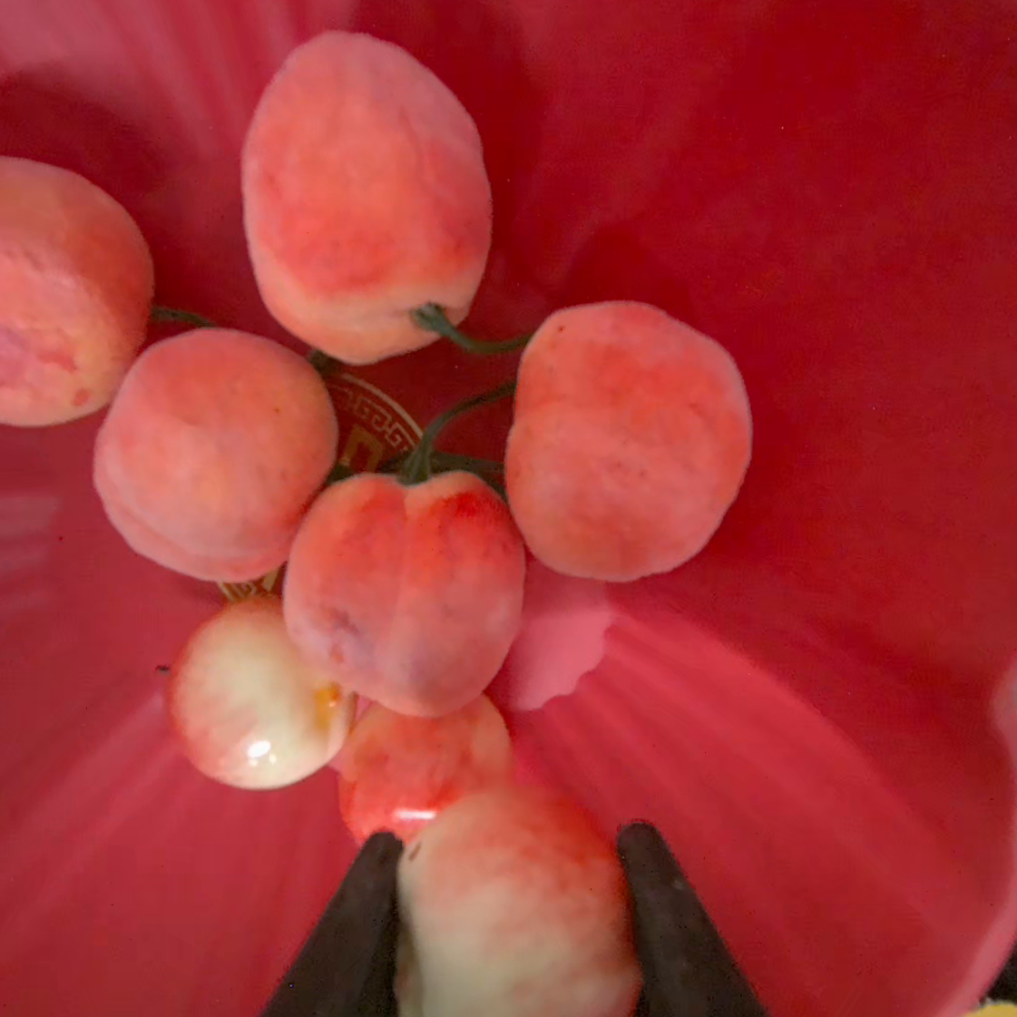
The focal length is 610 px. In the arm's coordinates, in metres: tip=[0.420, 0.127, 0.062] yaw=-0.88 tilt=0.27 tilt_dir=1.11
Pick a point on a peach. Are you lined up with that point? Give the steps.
Peach: pixel (510, 924)
Where the gripper would land: (515, 864)
Gap right in the picture ≈ 0.002 m
Gap up in the picture ≈ 0.012 m (measured in the arm's xy plane; from this camera angle, the point appears below the landing spot)
Picture right, in the arm's axes = (cos(yaw), sin(yaw)) = (cos(-0.88), sin(-0.88)) = (0.637, -0.771)
Picture up, in the arm's axes = (-sin(yaw), cos(yaw)) = (0.771, 0.637)
Move = gap right × picture right + gap up × picture up = 0.002 × (0.637, -0.771) + 0.012 × (0.771, 0.637) = (0.011, 0.006) m
New position = tip + move = (0.420, 0.127) + (0.011, 0.006) = (0.431, 0.133) m
Distance to move = √(0.011² + 0.006²) = 0.013 m
Lined up (within 0.02 m)? 0.013 < 0.02, so yes
